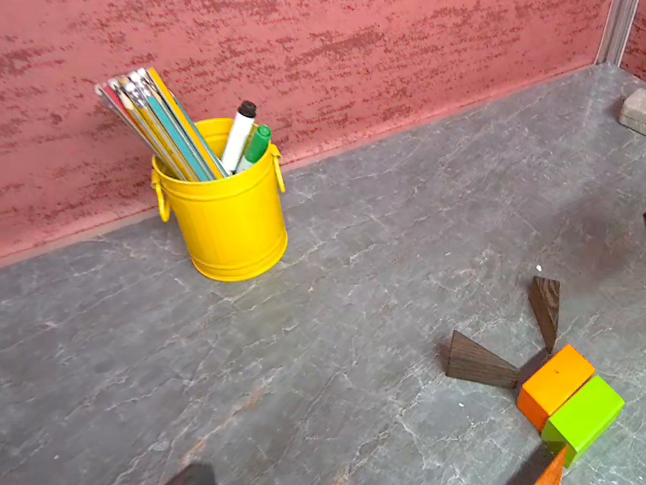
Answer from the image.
Distance from camera: which is greater, the spot at pixel (583,377) or the spot at pixel (54,31)? Answer: the spot at pixel (54,31)
What's the distance to the spot at pixel (620,301) from the camera position? Answer: Looks like 437 millimetres.
how about the spot at pixel (45,323), is it farther than 1200 millimetres from the camera
Answer yes or no. Answer: no
closer one? the spot at pixel (163,112) / the spot at pixel (440,210) Answer: Looks like the spot at pixel (163,112).
what depth is the spot at pixel (51,479) at Answer: I'd estimate 411 millimetres.
Distance, the spot at pixel (51,479) to the spot at pixel (45,323)? Answer: It comes to 141 millimetres.
